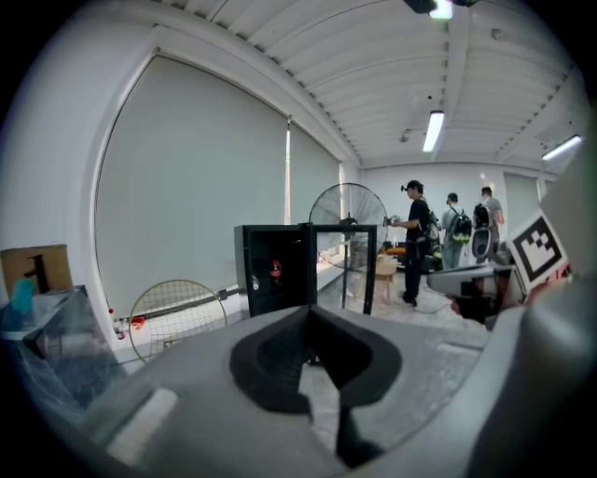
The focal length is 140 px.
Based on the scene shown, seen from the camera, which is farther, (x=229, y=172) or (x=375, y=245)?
(x=229, y=172)

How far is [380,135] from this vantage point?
2289 mm

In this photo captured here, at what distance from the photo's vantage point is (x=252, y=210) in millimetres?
1368

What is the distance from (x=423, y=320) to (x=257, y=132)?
2.819 meters

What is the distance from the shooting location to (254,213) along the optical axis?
54.71 inches

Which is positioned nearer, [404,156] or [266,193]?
[266,193]

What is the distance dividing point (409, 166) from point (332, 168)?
2083 mm

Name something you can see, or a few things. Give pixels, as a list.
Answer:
- round wire guard (177,314)

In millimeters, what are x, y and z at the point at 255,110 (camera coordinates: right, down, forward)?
(-559, -1443, 1254)

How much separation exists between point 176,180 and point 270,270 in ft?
3.279

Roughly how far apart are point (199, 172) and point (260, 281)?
3.313ft

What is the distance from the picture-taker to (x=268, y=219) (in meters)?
1.536

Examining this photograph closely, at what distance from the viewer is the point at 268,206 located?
152.2cm

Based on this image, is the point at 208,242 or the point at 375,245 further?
the point at 208,242

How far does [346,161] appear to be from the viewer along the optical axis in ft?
10.193

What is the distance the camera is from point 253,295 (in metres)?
0.677

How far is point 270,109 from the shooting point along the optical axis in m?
1.421

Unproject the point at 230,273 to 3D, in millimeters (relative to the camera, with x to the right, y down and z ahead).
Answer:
(-679, 344, 1205)
